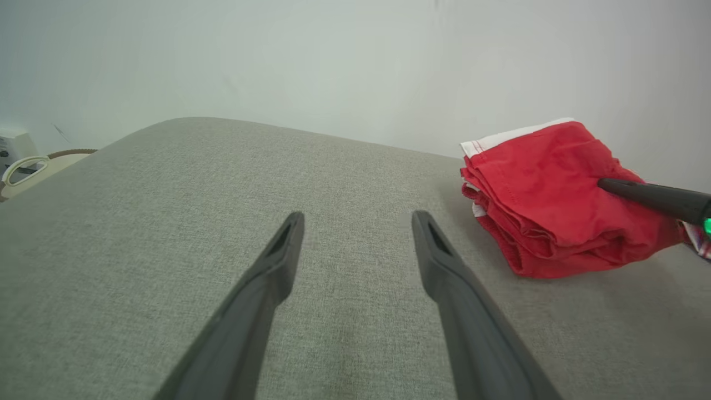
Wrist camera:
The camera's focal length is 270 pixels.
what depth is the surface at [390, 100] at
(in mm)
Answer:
The surface at [390, 100] sits about 550 millimeters away.
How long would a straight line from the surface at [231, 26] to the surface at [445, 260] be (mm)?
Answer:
Roughly 584 millimeters.
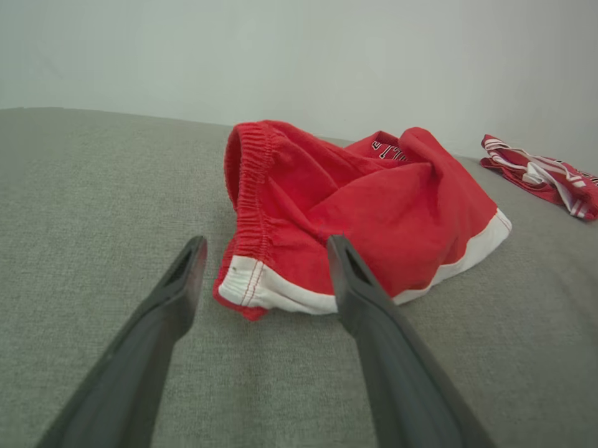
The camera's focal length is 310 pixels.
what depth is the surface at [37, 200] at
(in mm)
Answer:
The surface at [37, 200] sits about 197 millimeters away.
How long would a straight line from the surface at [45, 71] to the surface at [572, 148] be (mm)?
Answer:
Roughly 1139 millimeters.
